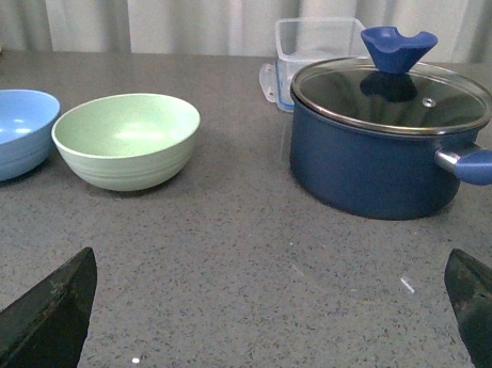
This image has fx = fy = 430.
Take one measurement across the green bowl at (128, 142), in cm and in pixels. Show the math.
True size ≈ 12.3 cm
Edge pixels: (54, 141), (194, 141)
Size in the image = 194 − 54 = 140 px
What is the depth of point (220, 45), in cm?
78.1
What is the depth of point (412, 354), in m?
0.250
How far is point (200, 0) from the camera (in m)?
0.753
